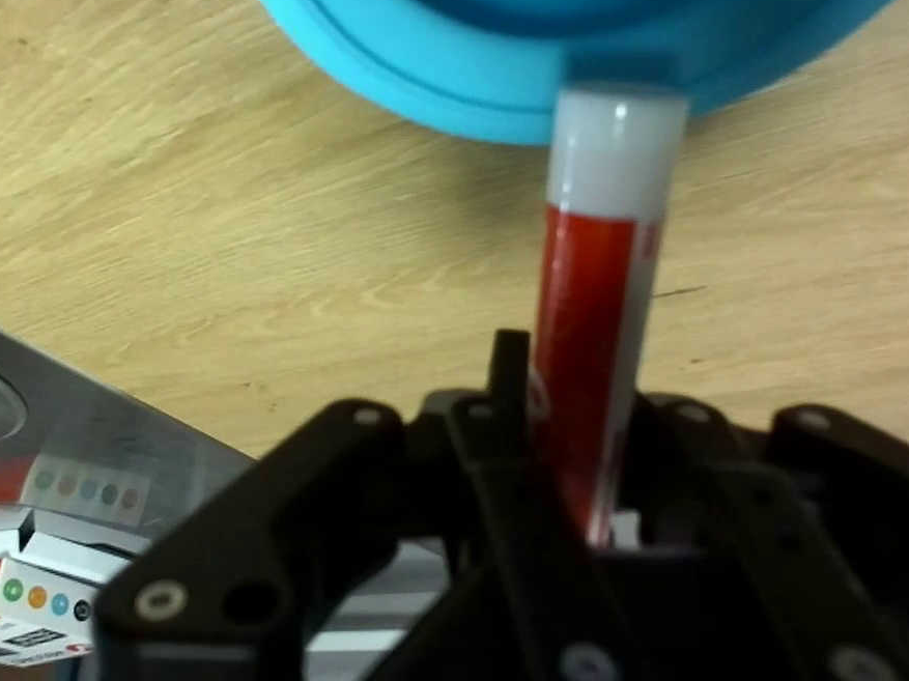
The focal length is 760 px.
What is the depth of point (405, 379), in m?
0.392
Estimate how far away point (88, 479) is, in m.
0.569
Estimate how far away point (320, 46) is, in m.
0.123
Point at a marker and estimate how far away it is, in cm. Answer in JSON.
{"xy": [590, 308], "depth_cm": 12.1}
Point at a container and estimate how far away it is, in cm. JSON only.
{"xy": [428, 69], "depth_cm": 13.0}
